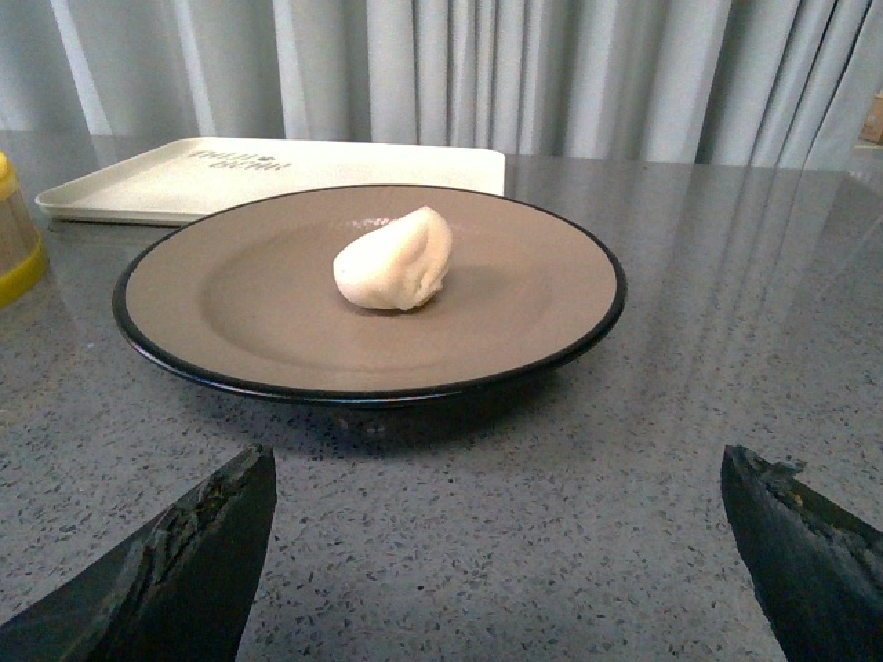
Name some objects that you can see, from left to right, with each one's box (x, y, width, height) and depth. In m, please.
white curtain: [0, 0, 883, 170]; 0.600 m
yellow and brown container: [0, 152, 48, 156]; 0.329 m
cream rectangular tray: [36, 138, 469, 87]; 0.549 m
brown plate: [113, 185, 512, 220]; 0.265 m
beige crumpled object: [333, 207, 120, 103]; 0.260 m

